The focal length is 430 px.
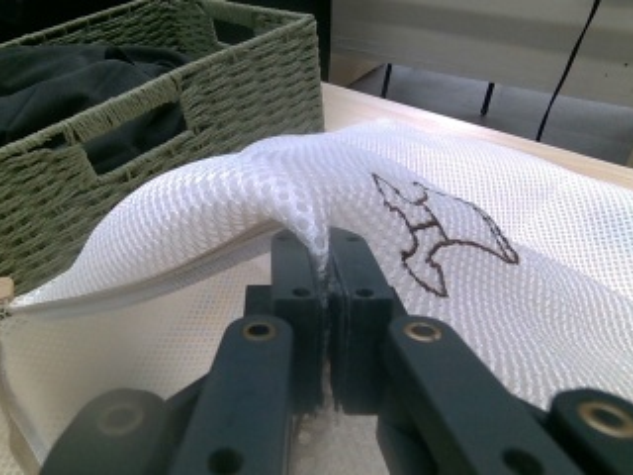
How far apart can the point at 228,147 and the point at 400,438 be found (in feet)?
1.055

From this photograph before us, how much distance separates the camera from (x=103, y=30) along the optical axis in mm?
473

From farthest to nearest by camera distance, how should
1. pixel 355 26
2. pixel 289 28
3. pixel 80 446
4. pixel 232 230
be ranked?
pixel 355 26 > pixel 289 28 > pixel 232 230 > pixel 80 446

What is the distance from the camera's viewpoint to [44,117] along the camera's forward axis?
29.0cm

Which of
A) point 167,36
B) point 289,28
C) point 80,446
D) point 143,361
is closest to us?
point 80,446

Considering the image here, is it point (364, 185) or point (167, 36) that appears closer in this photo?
point (364, 185)

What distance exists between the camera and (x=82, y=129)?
265 mm

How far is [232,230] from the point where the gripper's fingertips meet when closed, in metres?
0.027

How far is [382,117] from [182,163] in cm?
23.1

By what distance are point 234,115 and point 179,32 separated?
25.9cm

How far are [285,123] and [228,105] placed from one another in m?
0.067

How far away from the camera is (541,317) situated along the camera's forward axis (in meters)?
0.203

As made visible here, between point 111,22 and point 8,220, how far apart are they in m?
0.329

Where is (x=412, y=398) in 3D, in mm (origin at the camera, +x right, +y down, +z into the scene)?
(14, 23, 64)

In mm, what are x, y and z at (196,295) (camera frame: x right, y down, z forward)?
(-43, 21, 149)

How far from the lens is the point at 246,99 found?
353 mm

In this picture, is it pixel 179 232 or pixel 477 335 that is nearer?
pixel 179 232

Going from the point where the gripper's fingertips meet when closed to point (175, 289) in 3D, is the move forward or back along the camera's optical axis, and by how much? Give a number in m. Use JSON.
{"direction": "forward", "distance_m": 0.031}

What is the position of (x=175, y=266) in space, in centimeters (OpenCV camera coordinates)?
(-4.5, 0.9, 13.1)

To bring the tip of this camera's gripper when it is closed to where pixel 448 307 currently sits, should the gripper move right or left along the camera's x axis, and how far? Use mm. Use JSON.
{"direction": "right", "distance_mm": 56}

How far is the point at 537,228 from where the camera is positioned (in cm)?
31.4

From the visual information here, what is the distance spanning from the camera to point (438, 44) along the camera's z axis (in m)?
1.388

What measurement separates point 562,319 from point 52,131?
300mm

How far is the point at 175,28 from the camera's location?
527mm

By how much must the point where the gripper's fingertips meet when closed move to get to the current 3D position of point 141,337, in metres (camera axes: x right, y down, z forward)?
(-0.060, 0.027, 0.035)

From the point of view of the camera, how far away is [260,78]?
356 millimetres

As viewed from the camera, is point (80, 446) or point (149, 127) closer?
point (80, 446)
